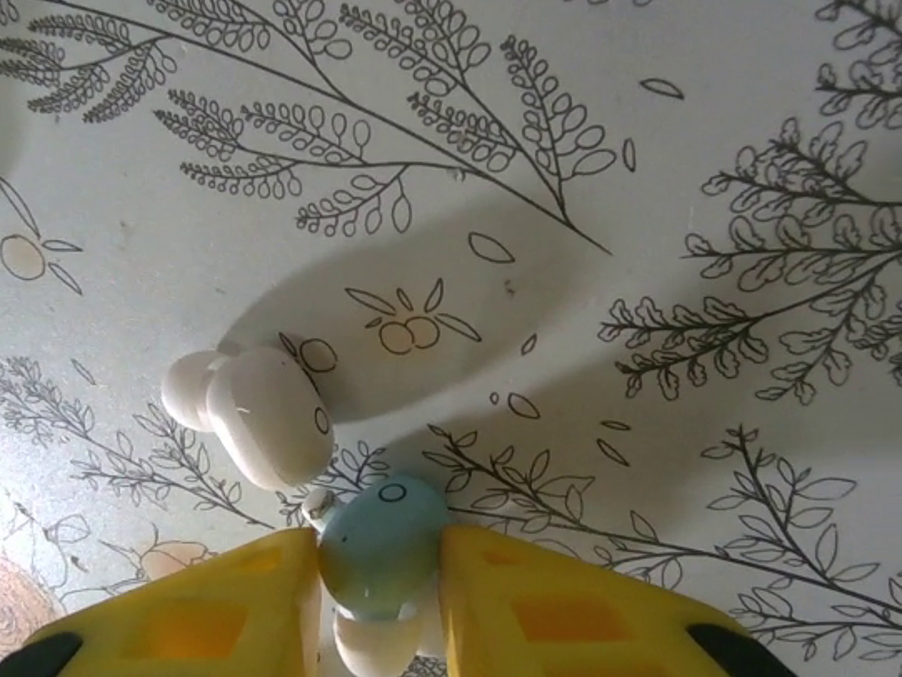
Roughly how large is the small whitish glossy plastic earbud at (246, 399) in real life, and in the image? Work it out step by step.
True span ≈ 2.6 cm
Opposite edges: (190, 354), (326, 464)
Apparent span = √((326 − 190)² + (464 − 354)²) = 175 px
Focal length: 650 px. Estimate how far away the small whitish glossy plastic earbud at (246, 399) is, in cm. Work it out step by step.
Depth = focal length × true span / apparent span = 650 × 2.6 / 175 = 9.7 cm
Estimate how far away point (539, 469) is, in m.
0.096
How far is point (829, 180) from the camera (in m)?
0.072
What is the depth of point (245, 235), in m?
0.094
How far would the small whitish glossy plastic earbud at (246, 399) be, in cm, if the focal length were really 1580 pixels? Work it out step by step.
Depth = focal length × true span / apparent span = 1580 × 2.6 / 175 = 23.5 cm
